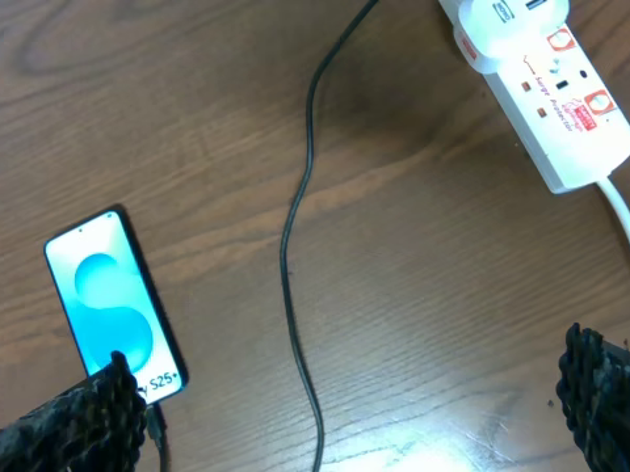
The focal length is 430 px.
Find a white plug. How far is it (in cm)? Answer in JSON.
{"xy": [516, 41], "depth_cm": 27.9}
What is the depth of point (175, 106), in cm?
36.2
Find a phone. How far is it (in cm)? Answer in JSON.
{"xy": [110, 302], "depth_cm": 34.1}
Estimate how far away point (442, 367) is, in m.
0.317
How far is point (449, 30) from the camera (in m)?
0.342
